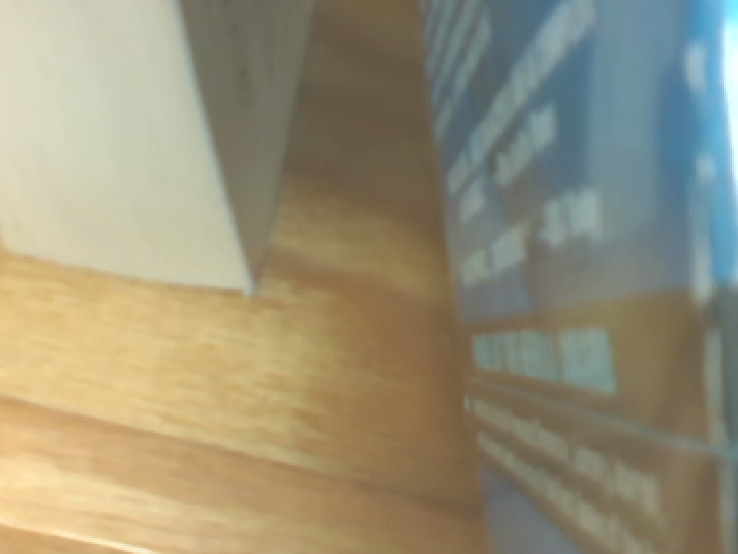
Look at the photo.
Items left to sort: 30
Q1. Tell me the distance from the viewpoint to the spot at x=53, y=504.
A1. 17.3cm.

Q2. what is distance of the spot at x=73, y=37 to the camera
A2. 15.6cm.

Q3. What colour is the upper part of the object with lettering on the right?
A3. Mostly blue

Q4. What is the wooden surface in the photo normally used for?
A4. A flat wooden surface like this is normally used for resting things on.

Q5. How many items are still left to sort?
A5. 30 items

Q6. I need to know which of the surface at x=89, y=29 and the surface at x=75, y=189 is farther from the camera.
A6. The surface at x=75, y=189.

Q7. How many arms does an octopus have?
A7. Eight arms

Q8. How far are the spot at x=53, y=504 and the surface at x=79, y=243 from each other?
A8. 4.2cm.

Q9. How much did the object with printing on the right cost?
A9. I can't tell its price from the photo.

